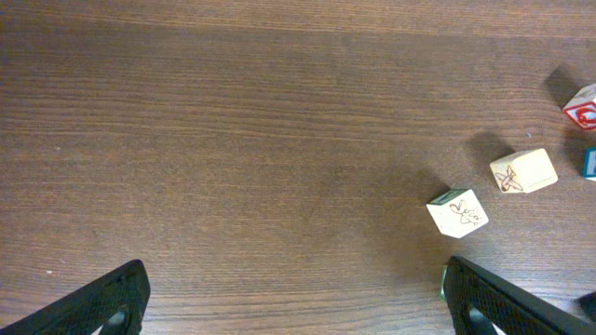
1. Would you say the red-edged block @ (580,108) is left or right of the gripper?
right
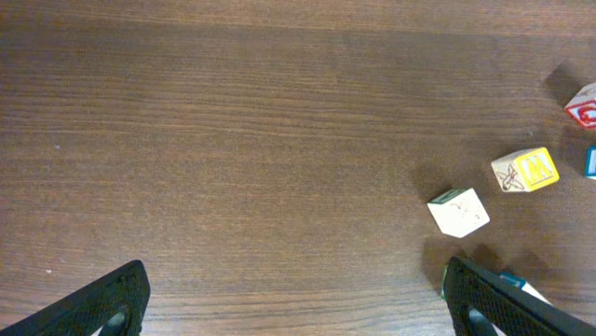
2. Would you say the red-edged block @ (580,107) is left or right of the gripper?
right
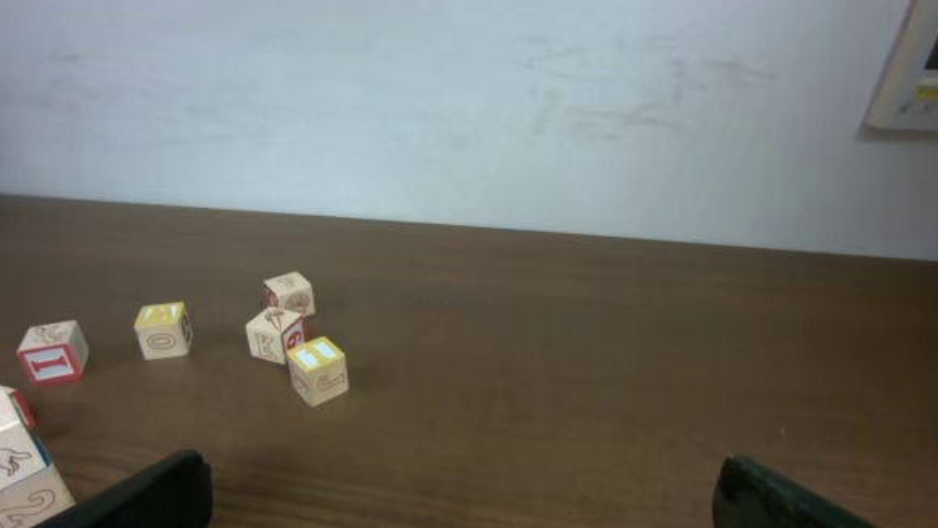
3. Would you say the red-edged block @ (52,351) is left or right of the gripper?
left
